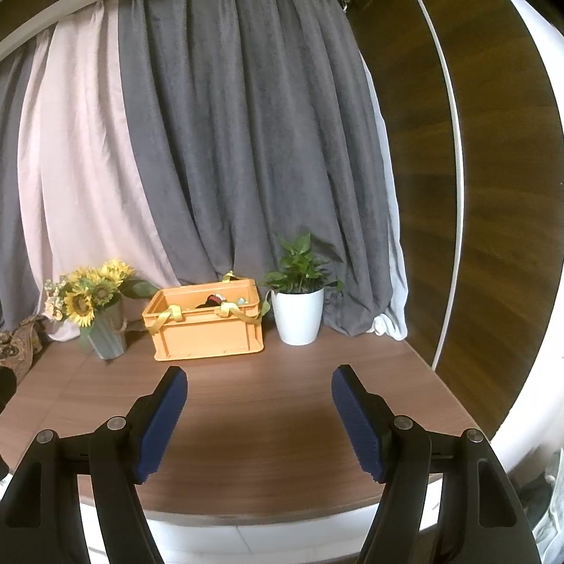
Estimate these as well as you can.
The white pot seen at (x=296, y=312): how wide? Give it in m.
Best guess: 0.118 meters.

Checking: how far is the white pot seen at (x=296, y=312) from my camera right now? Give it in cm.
It's 64.8 centimeters away.

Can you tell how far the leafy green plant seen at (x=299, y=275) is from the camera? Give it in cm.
Around 65.4 centimeters.

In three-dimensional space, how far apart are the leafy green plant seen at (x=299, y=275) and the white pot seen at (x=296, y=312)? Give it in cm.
9.1 centimeters or so.

